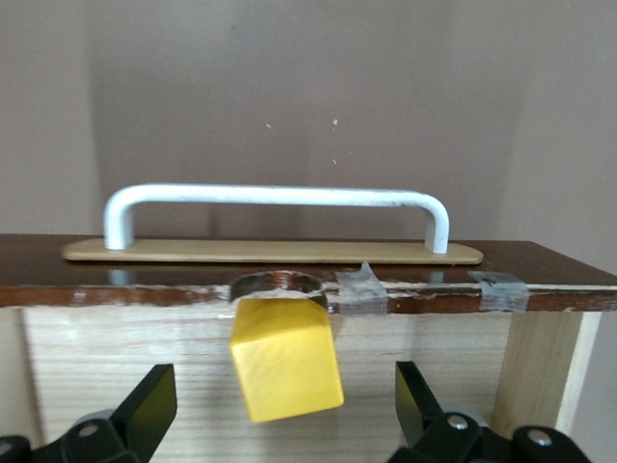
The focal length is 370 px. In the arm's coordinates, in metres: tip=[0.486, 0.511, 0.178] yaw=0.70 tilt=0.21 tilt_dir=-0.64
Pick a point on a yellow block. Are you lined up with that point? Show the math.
Yellow block: pixel (283, 354)
Going straight down, the gripper lands at: (286, 357)
Gap right in the image ~ -0.002 m
Gap up in the image ~ 0.001 m
Image right, in the arm's axes = (cos(yaw), sin(yaw)) = (cos(0.70), sin(0.70)) = (0.765, 0.644)
Image up, in the arm's axes = (-sin(yaw), cos(yaw)) = (-0.644, 0.765)
Move = gap right * image right + gap up * image up = -0.002 * (0.765, 0.644) + 0.001 * (-0.644, 0.765) = (-0.002, -0.001) m
Target = tip + move = (0.486, 0.511) + (-0.002, -0.001) = (0.484, 0.510) m
Distance to move = sqrt((-0.002)**2 + (-0.001)**2) = 0.002 m
Lined up (within 0.02 m)? 0.002 < 0.02, so yes
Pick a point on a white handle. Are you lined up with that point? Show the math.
White handle: pixel (119, 219)
Going straight down, the gripper lands at: (286, 357)
Gap right in the image ~ -0.075 m
Gap up in the image ~ 0.062 m
Image right, in the arm's axes = (cos(yaw), sin(yaw)) = (cos(0.70), sin(0.70)) = (0.765, 0.644)
Image up, in the arm's axes = (-sin(yaw), cos(yaw)) = (-0.644, 0.765)
Move = gap right * image right + gap up * image up = -0.075 * (0.765, 0.644) + 0.062 * (-0.644, 0.765) = (-0.097, -0.001) m
Target = tip + move = (0.486, 0.511) + (-0.097, -0.001) = (0.389, 0.510) m
Distance to move = sqrt((-0.097)**2 + (-0.001)**2) = 0.097 m
Lined up (within 0.02 m)? 0.097 >= 0.02, so no
